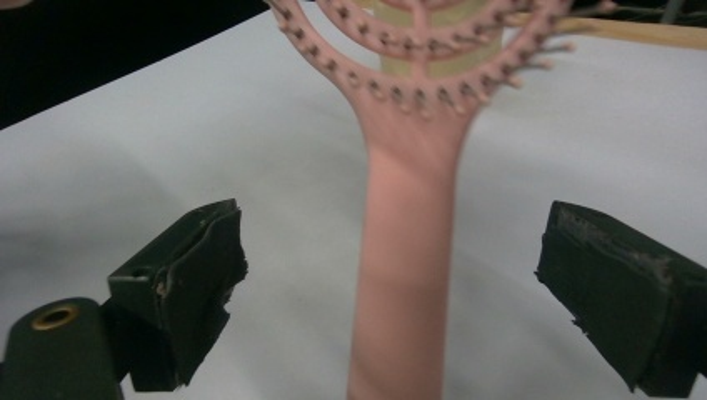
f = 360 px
**Question:** the spot at pixel [157, 124] further from lens than the handle @ [409, 250]
Answer yes or no.
**Answer:** yes

**Question:** Of the spot at pixel [582, 219] and the spot at pixel [204, 124], which lies nearer to the camera?
**Answer:** the spot at pixel [582, 219]

**Question:** Which is at less depth: the spot at pixel [157, 284] or the spot at pixel [486, 374]?
**Answer:** the spot at pixel [157, 284]

**Question:** The spot at pixel [179, 279] vs the spot at pixel [117, 147], which is nearer the lens?
**Answer:** the spot at pixel [179, 279]

**Question:** Judging from the image, how far is the handle @ [409, 250] from the spot at pixel [179, 279] (cm)?
**Answer:** ~5.4 centimeters

**Question:** Quick check: how far is the spot at pixel [157, 284] from the spot at pixel [117, 147] (cm)?
**Answer:** ~34.6 centimeters

**Question:** what's the real distance the spot at pixel [486, 374] to the spot at pixel [157, 124]
Measure in cm.
**Answer:** ~36.1 centimeters

**Question:** What is the Euclidean distance between the spot at pixel [582, 219] and the spot at pixel [204, 124] (cm)?
**Answer:** ~33.9 centimeters

